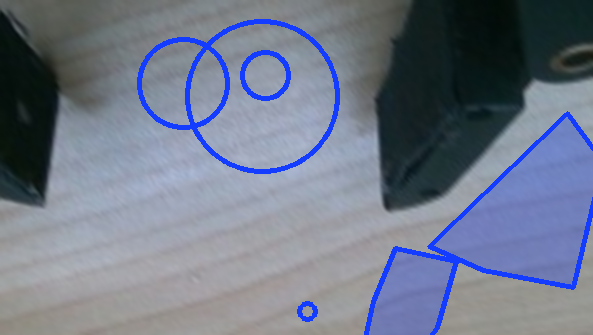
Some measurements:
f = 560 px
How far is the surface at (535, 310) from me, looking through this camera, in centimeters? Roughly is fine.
Around 13 cm

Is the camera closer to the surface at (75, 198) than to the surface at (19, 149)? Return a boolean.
False

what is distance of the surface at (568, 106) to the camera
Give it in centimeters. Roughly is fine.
Around 11 cm

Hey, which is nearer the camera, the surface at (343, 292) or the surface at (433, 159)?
The surface at (433, 159)

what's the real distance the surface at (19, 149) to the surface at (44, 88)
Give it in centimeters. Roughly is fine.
Around 2 cm

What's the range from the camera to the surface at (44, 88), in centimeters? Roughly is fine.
Around 10 cm

